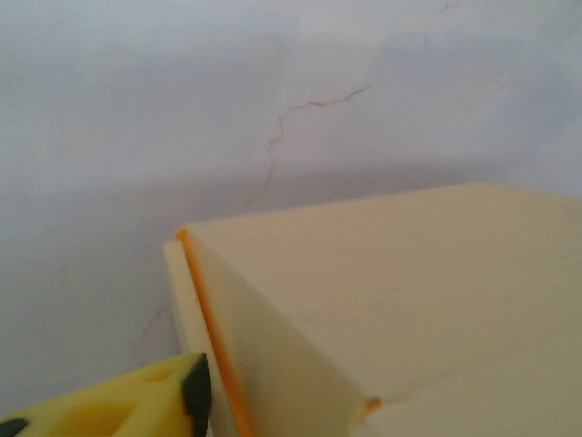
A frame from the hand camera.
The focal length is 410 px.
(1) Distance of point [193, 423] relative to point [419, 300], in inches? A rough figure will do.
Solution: 2 in.
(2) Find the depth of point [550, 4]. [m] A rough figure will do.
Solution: 0.40 m.
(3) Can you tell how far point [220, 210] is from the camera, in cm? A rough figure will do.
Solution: 18 cm.
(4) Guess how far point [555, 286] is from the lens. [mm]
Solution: 102 mm.
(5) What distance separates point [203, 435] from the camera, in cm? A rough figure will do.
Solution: 9 cm.
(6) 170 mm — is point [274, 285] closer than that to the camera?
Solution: Yes.
